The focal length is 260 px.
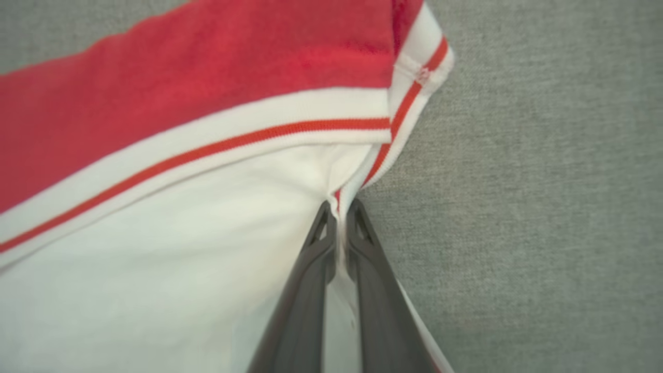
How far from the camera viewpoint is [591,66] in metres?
0.09

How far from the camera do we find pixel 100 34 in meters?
0.10

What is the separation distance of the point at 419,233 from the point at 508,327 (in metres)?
0.05

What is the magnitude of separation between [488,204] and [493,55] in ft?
0.17

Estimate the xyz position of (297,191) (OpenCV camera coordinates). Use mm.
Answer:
(-13, 2, 96)

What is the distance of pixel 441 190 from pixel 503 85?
0.141ft

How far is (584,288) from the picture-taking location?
3.63 inches

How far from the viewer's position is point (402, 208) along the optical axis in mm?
94

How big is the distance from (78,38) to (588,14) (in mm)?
200

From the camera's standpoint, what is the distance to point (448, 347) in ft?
0.32

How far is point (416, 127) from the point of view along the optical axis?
0.300 feet

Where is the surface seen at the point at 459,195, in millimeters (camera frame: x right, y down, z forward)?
(46, 4, 92)

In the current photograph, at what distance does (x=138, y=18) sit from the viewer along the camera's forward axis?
0.322ft

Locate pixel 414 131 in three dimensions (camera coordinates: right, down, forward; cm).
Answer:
(3.0, -1.9, 9.2)

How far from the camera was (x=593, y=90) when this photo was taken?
8.7 cm

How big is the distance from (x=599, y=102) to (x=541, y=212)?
0.04 meters

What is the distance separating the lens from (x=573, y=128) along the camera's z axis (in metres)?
0.09

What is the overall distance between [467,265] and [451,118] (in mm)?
54
